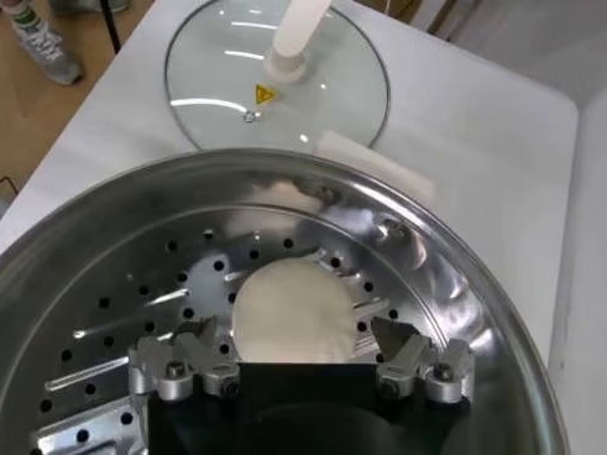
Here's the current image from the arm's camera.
Relative to the camera, the cream baozi seen at x=294, y=309 sits at a depth of 0.223 meters.
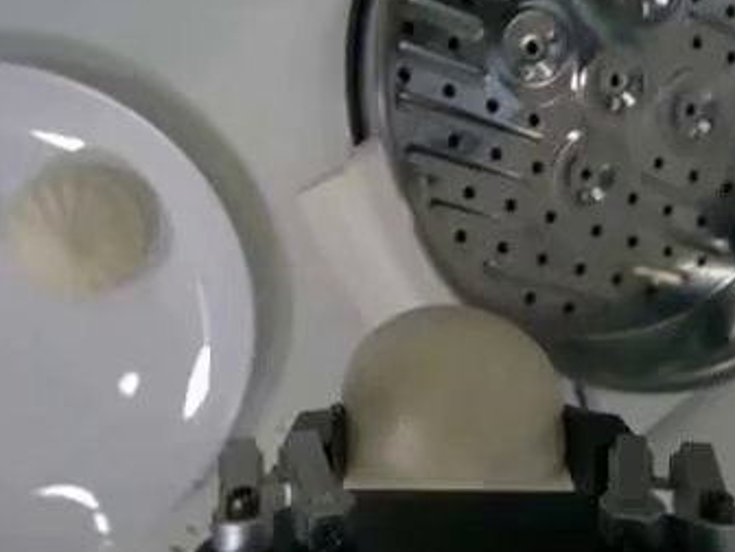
Relative to the camera, the perforated floor seen at x=655, y=90 sits at a depth of 0.381 meters.
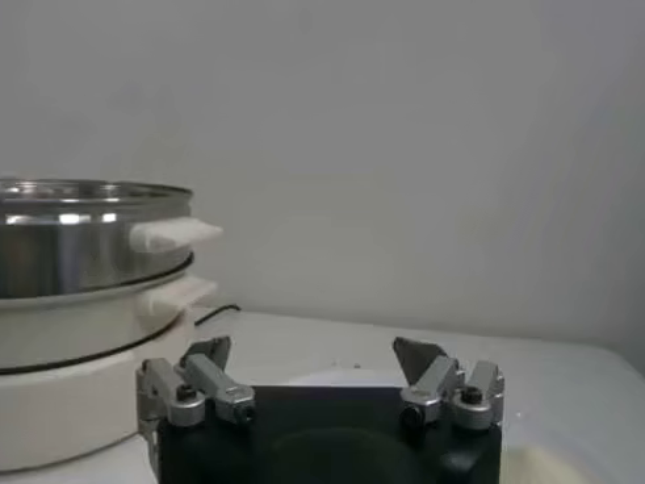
Relative to the camera, the steamer seen at x=15, y=251 sits at a depth of 0.280 meters.
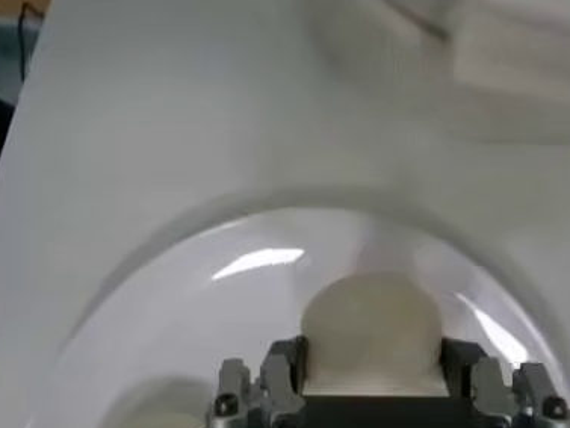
Relative to the camera, the spot at x=133, y=387 sits at a depth of 0.299 meters.
